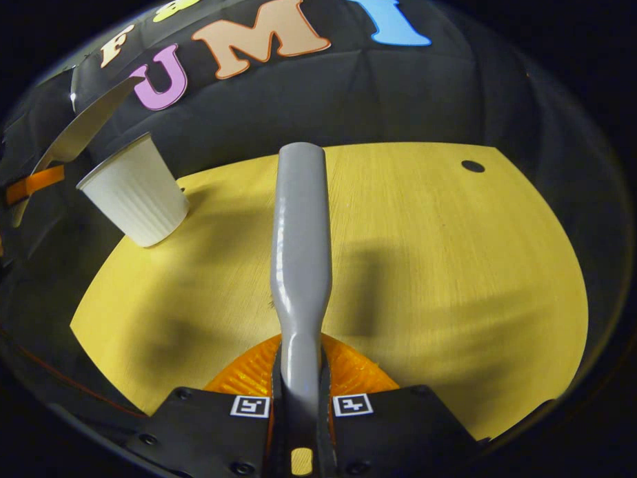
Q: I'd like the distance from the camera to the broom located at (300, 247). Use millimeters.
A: 106 mm
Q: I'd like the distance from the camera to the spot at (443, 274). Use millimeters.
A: 207 mm
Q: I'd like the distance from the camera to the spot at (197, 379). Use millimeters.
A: 160 mm
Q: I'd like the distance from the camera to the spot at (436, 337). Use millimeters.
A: 162 mm
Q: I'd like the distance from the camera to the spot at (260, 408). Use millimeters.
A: 54 mm
